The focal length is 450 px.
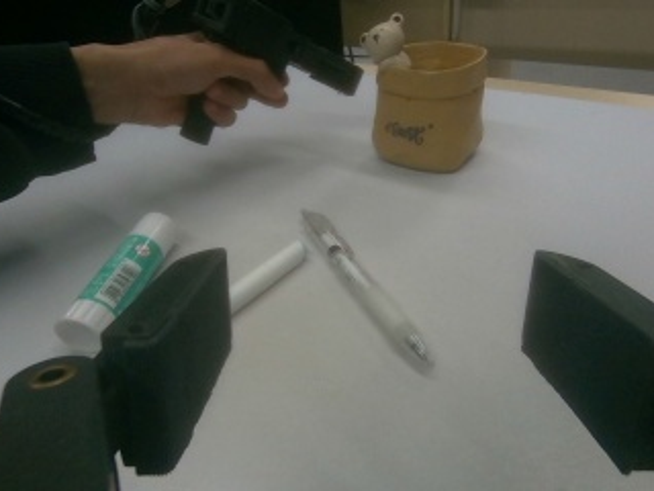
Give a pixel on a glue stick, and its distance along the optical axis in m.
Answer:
(117, 277), 0.245 m

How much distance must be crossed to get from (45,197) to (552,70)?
1.605 metres

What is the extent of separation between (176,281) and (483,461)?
0.442 ft

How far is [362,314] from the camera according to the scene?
22.8 cm

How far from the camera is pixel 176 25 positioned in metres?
0.351

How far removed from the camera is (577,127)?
37.0 cm

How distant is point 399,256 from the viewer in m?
0.261

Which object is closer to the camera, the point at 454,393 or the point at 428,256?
the point at 454,393

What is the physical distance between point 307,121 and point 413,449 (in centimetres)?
35.5

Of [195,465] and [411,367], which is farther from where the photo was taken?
[411,367]

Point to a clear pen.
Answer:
(364, 287)

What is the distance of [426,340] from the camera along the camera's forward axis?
8.19 inches

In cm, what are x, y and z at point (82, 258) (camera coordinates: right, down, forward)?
(-16.4, 0.9, 30.1)

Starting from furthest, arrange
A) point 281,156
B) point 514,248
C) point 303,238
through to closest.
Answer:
point 281,156
point 303,238
point 514,248

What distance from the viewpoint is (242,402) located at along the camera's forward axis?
0.637 feet

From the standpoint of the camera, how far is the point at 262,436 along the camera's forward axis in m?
0.179

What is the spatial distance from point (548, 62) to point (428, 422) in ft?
5.428

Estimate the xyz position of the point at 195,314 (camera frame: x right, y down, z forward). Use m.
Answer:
(-0.023, 0.012, 0.079)

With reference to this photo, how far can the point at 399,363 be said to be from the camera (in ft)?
0.657

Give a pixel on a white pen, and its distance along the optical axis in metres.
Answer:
(266, 277), 0.249 metres
